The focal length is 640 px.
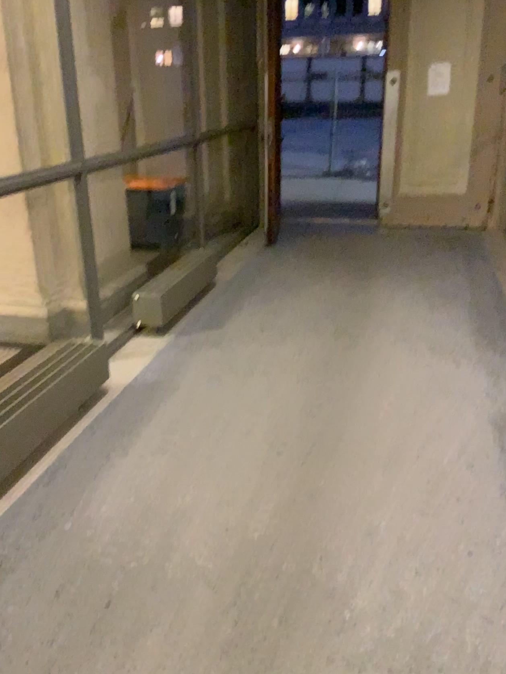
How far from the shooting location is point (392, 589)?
6.64ft

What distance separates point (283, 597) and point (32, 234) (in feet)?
9.87

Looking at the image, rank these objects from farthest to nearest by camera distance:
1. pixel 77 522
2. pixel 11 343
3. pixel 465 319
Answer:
pixel 465 319 > pixel 11 343 > pixel 77 522

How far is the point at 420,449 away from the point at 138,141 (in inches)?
124

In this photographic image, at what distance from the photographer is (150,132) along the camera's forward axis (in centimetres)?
475

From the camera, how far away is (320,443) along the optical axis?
2.78m

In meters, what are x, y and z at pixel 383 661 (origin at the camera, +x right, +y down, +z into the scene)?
(0.35, 0.88, 1.78)

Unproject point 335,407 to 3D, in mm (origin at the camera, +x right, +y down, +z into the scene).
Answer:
(390, 333, 3070)

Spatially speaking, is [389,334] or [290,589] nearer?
[290,589]

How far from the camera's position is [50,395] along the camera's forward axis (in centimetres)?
272

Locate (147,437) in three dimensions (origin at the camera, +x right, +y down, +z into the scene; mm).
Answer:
(-462, 441, 2822)

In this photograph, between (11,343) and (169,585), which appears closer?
(169,585)

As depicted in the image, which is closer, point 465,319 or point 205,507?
point 205,507

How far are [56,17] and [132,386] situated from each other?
7.40 ft

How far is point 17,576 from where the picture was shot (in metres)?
2.08

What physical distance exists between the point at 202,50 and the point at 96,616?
4251 millimetres

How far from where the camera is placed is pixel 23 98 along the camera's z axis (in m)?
3.79

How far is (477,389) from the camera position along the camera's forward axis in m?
3.20

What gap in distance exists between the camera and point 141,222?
15.7 feet

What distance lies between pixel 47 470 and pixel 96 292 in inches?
57.0

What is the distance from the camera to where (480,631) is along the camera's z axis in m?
1.88

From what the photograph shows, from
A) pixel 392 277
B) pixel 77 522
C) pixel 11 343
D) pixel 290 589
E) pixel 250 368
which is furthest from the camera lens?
pixel 392 277

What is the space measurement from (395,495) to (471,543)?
1.07 ft
